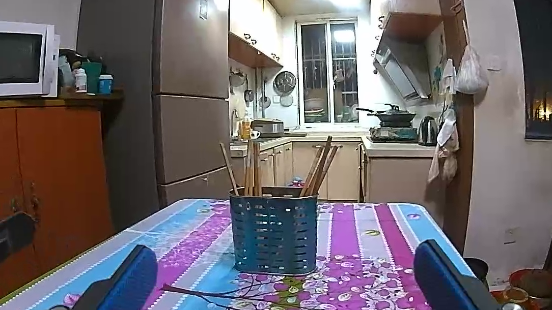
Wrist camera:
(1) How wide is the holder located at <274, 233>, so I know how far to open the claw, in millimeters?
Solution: 142mm
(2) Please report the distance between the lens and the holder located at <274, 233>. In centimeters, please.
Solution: 50.1cm
